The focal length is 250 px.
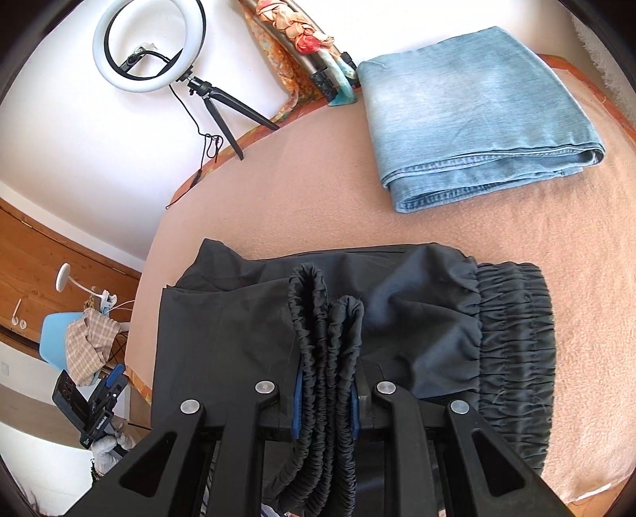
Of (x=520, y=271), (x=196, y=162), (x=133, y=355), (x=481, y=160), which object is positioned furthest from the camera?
(x=196, y=162)

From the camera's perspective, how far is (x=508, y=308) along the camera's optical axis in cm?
10.7

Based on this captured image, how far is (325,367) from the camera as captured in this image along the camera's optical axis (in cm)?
8.5

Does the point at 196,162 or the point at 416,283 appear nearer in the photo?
the point at 416,283

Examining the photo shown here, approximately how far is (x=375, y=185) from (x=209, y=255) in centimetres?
21.9

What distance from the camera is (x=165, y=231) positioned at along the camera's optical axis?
590 millimetres

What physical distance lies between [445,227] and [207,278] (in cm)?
27.8

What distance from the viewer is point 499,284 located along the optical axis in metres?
0.11

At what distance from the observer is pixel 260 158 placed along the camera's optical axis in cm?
38.8

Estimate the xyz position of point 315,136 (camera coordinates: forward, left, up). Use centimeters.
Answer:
(32.1, 0.7, 20.1)

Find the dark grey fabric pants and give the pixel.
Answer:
(398, 318)

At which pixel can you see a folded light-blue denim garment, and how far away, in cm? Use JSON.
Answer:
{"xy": [469, 115], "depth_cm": 16.1}

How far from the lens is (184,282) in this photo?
33.0cm

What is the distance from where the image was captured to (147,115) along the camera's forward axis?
0.42 metres

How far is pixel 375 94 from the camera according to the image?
9.08 inches

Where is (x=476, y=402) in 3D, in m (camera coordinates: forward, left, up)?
(0.102, -0.087, -0.071)

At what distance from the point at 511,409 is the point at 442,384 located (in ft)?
0.16

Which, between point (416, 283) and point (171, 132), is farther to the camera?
point (171, 132)

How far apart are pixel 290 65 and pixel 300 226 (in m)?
0.30
